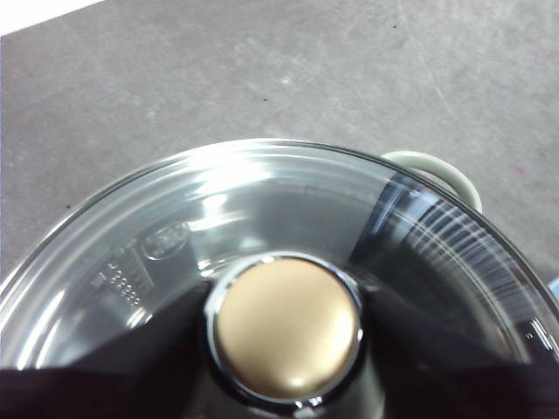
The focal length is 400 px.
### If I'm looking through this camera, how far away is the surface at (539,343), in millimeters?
149

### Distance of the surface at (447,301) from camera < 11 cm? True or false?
False

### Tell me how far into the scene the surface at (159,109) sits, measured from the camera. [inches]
16.9

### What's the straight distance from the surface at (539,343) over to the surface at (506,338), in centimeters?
1.1

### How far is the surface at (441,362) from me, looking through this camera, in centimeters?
8.0

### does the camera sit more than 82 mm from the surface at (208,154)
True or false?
True

